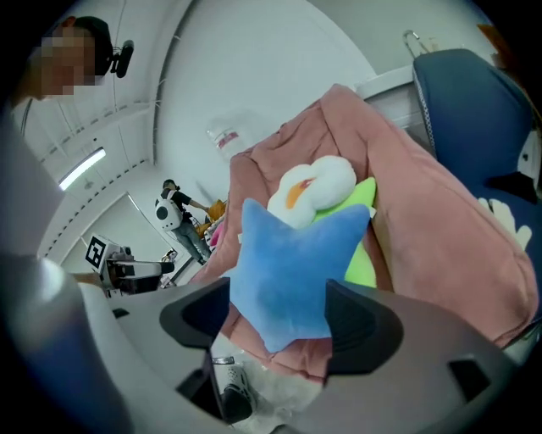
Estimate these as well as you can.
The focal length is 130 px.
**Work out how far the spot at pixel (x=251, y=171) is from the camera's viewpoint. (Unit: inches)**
~22.8in

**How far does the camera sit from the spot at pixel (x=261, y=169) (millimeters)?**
~579mm

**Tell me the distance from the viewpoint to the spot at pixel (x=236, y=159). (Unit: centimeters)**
~61.7cm

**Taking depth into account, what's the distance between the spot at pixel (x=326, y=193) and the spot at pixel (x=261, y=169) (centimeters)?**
~40.6cm

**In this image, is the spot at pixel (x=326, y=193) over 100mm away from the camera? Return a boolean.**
true

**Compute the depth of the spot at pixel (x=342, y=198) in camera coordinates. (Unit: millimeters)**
~251mm

